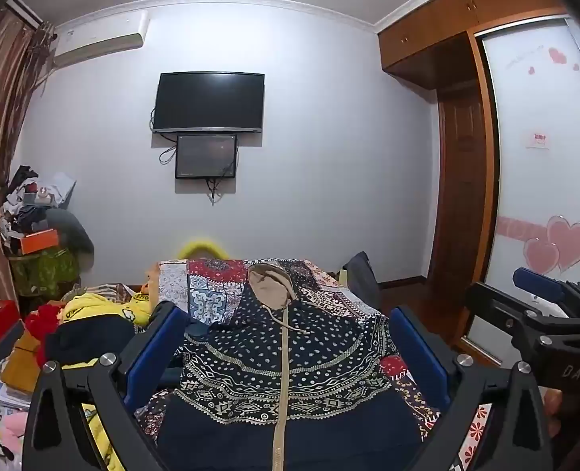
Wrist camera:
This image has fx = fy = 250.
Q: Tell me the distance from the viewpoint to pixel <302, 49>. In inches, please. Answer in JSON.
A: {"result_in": 58.4}
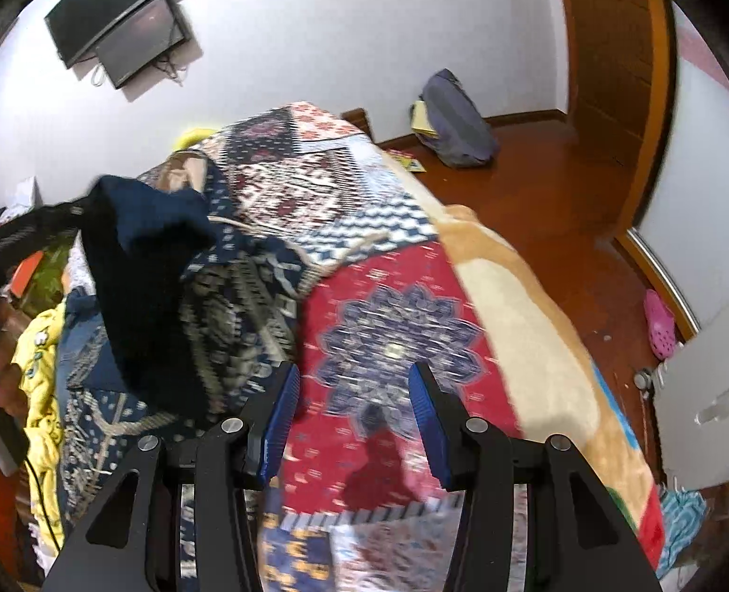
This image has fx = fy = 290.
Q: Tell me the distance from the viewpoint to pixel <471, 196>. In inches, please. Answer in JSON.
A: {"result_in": 42.0}
